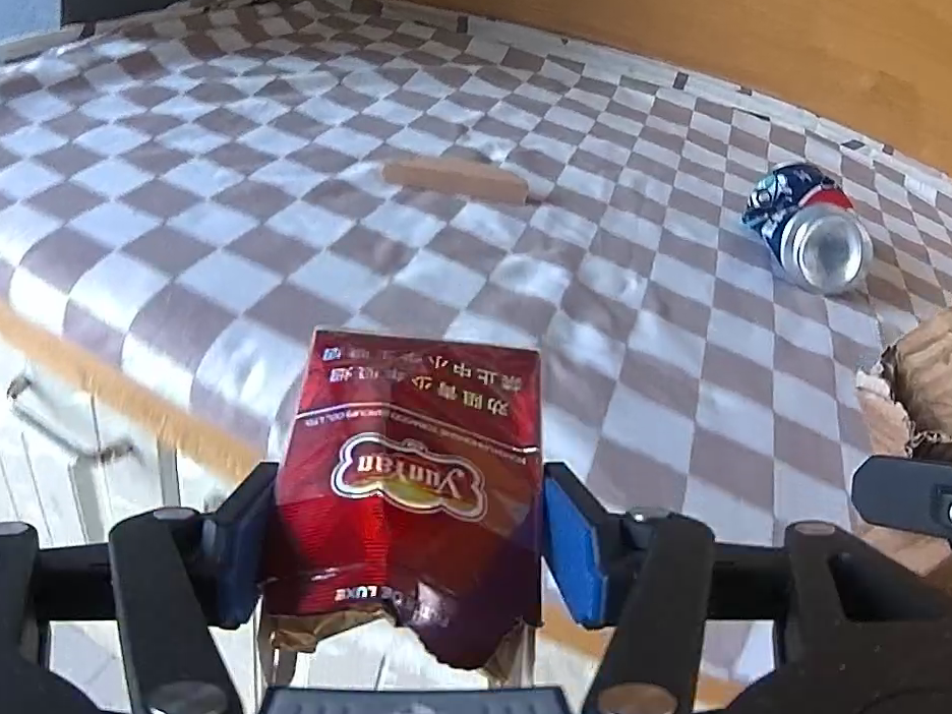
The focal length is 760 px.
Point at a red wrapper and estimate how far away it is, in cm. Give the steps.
Pixel: (411, 477)
Edges: (275, 487), (540, 513)
Size in pixels = √((540 − 275)² + (513 − 487)²) = 266 px
Actual size ≈ 4.6 cm
Distance from the camera = focal length × actual size ÷ size in pixels = 760 × 4.6 ÷ 266 = 13.1 cm
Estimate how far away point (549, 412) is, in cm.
30.9
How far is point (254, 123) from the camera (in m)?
0.518
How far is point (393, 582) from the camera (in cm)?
11.3
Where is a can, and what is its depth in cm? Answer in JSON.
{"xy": [800, 211], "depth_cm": 43.8}
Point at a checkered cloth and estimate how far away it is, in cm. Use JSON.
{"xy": [168, 188], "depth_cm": 42.0}
